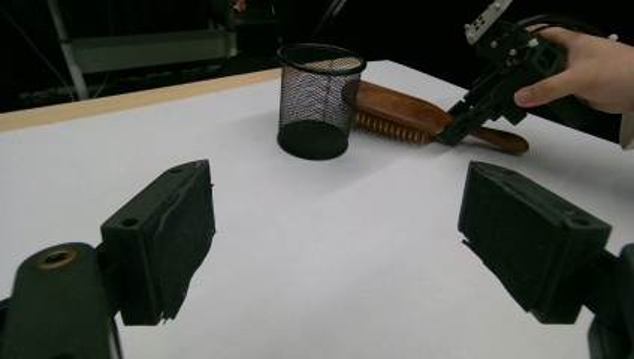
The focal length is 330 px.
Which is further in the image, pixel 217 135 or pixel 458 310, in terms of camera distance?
pixel 217 135

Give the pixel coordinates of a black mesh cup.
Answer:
[322,100]

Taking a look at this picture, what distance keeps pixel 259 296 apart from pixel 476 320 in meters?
0.147

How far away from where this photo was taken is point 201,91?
1.591ft

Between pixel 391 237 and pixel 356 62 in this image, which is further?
pixel 356 62

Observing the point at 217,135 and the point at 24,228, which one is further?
the point at 217,135

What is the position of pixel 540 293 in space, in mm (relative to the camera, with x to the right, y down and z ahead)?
(52, 27, 75)

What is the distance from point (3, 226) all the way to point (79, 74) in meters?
1.414

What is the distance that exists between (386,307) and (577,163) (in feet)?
1.191

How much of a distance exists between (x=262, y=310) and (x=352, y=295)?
0.062 m

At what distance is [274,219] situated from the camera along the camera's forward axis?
27.6 cm

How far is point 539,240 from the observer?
2.93 inches

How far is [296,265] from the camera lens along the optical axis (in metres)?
0.240

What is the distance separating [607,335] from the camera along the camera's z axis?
0.063 metres

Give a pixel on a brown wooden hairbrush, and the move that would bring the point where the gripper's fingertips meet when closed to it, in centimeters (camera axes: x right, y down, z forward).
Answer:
(396,112), offset (8.6, -8.2, 27.8)

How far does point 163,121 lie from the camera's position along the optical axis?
1.258ft

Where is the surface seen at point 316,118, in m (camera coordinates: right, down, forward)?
(-0.001, -0.060, 0.323)

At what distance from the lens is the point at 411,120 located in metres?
0.387

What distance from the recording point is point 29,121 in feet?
1.227
